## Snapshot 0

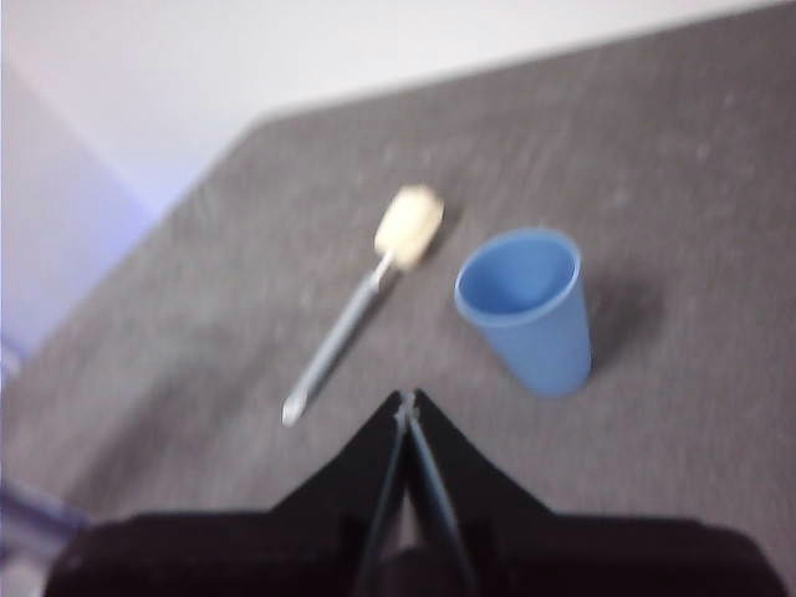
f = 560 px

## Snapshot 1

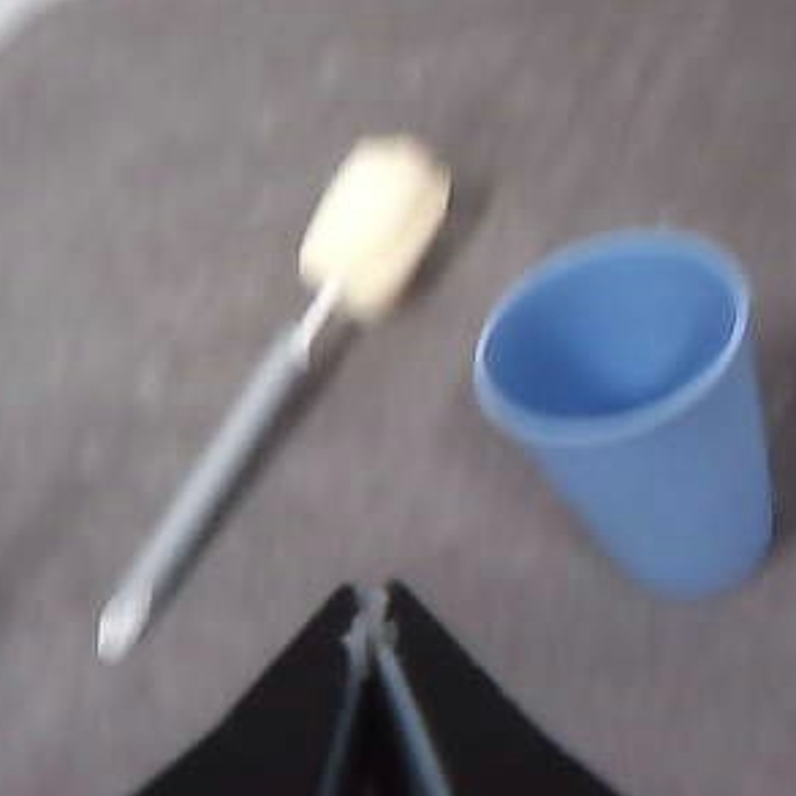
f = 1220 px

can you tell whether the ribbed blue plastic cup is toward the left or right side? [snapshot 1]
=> Right
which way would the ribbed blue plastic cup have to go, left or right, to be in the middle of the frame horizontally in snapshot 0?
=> Left
